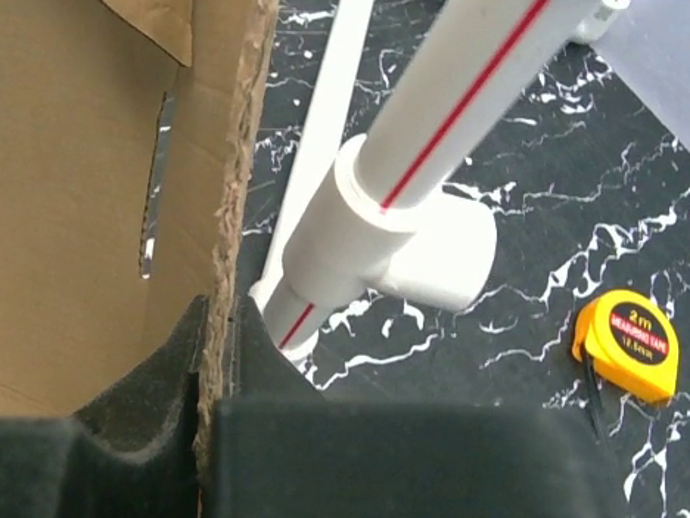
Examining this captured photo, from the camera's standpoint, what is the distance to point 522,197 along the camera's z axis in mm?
459

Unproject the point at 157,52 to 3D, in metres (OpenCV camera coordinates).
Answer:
(-0.055, -0.060, 0.178)

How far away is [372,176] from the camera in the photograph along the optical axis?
17.7 centimetres

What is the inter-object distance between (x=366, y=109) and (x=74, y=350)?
0.971 feet

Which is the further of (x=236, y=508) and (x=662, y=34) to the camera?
(x=662, y=34)

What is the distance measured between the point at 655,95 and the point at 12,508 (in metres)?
0.608

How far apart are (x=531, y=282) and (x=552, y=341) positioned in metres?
0.039

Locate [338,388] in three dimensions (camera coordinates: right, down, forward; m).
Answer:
(-0.005, 0.069, 0.345)

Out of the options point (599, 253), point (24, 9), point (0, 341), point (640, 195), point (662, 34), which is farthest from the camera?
point (662, 34)

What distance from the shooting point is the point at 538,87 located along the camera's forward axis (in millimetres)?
523

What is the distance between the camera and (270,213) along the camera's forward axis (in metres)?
0.383

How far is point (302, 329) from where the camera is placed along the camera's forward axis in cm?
26.8

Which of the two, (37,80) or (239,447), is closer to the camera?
(239,447)

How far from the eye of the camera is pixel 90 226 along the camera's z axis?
19.7 cm

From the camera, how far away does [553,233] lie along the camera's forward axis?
1.479 ft

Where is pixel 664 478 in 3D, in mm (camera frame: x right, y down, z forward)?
(176, 122, 388)

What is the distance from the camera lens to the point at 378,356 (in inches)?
14.27

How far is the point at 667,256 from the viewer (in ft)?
1.567

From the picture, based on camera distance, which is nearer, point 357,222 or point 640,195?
point 357,222

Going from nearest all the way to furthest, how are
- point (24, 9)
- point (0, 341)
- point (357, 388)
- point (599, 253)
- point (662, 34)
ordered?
point (24, 9)
point (0, 341)
point (357, 388)
point (599, 253)
point (662, 34)

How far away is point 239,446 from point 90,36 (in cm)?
18.1

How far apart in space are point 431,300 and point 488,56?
0.322 feet

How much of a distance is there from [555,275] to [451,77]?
31.7cm
